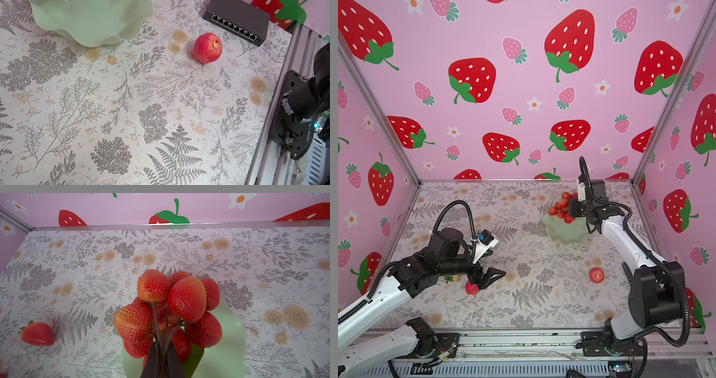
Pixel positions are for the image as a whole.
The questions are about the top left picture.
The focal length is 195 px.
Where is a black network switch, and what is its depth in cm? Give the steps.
Position in the image: (235, 16)
Endpoints: (209, 2), (266, 32)
Span in pixels = √((266 - 209)² + (32 - 2)²) = 64 px
True span ≈ 15.9 cm
Distance = focal length · true span / span in pixels = 195 · 15.9 / 64 = 48.4 cm
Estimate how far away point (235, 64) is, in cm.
44.3
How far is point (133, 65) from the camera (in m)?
0.386
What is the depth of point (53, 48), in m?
0.365
